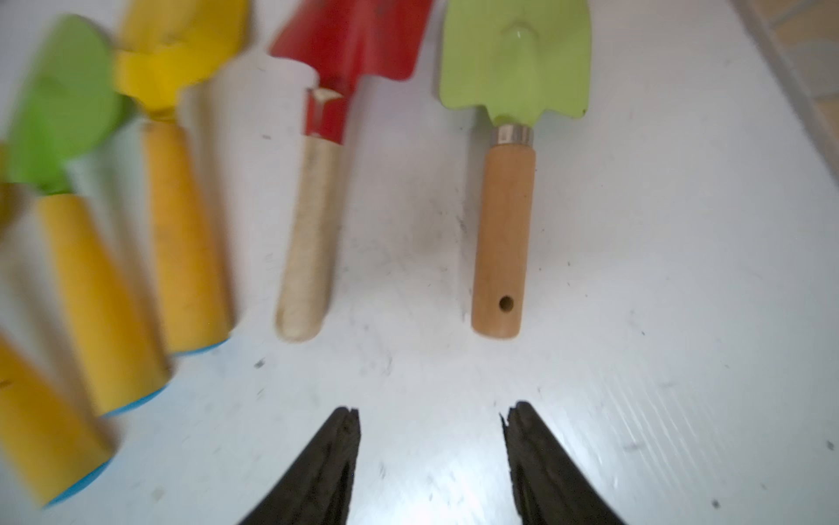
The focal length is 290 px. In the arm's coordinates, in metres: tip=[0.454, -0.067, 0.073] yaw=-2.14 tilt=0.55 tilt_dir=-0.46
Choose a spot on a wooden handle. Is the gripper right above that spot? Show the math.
Wooden handle: at (511, 159)
Spot straight below the gripper: (435, 372)
Error right in the image ≈ 0.035 m
Error up in the image ≈ 0.094 m
Image right, in the arm's axes = (cos(yaw), sin(yaw)) = (cos(-2.14), sin(-2.14)) = (-0.539, -0.842)
Image up, in the arm's axes = (-sin(yaw), cos(yaw)) = (0.842, -0.539)
Move = error right × image right + error up × image up = 0.035 × (-0.539, -0.842) + 0.094 × (0.842, -0.539) = (0.060, -0.080) m
Goal = tip + move = (0.454, -0.067) + (0.060, -0.080) = (0.514, -0.147) m
Distance to move = √(0.060² + (-0.080)²) = 0.100 m
Lined up (within 0.02 m)? 0.100 ≥ 0.02, so no
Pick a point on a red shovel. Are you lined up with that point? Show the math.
Red shovel: at (354, 39)
Spot straight below the gripper: (435, 372)
Error right in the image ≈ -0.036 m
Error up in the image ≈ 0.145 m
Image right, in the arm's axes = (cos(yaw), sin(yaw)) = (cos(-2.14), sin(-2.14)) = (-0.539, -0.842)
Image up, in the arm's axes = (-sin(yaw), cos(yaw)) = (0.842, -0.539)
Move = error right × image right + error up × image up = -0.036 × (-0.539, -0.842) + 0.145 × (0.842, -0.539) = (0.141, -0.048) m
Goal = tip + move = (0.454, -0.067) + (0.141, -0.048) = (0.595, -0.115) m
Distance to move = √(0.141² + (-0.048)²) = 0.149 m
Lined up (within 0.02 m)? 0.149 ≥ 0.02, so no
